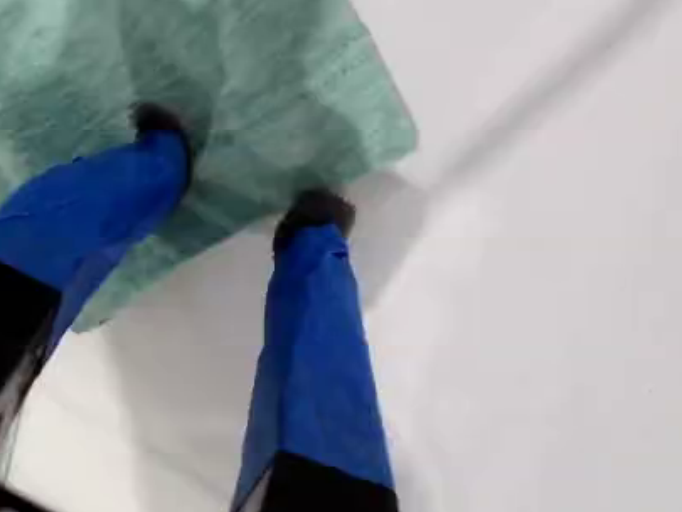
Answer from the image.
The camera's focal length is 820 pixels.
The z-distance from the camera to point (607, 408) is 19 cm.
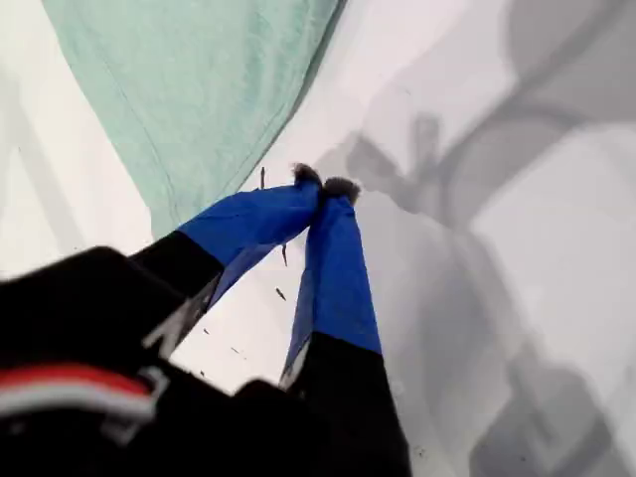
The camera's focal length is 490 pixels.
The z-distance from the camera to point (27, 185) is 36 cm.
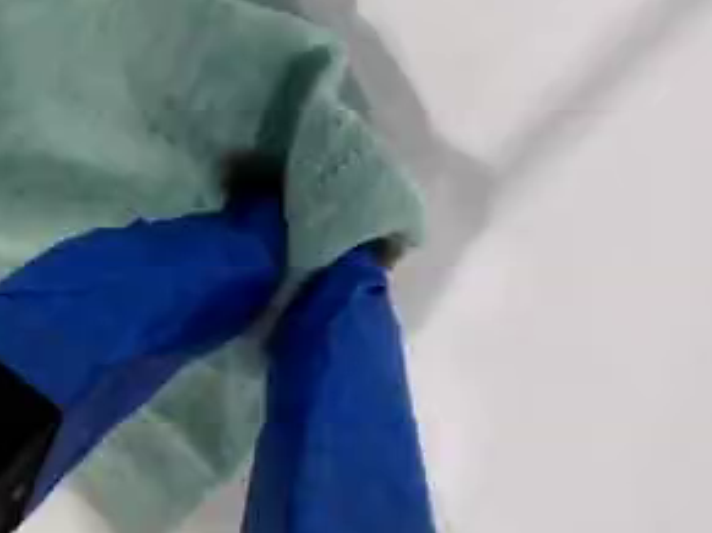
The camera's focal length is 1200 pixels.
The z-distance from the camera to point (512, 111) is 19 cm.
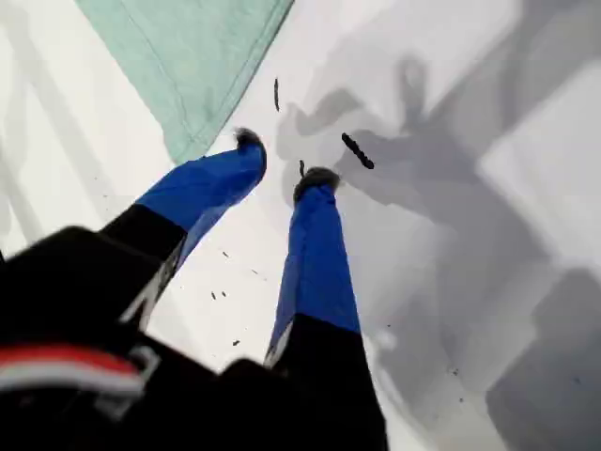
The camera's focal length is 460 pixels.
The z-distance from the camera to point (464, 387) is 15 cm.
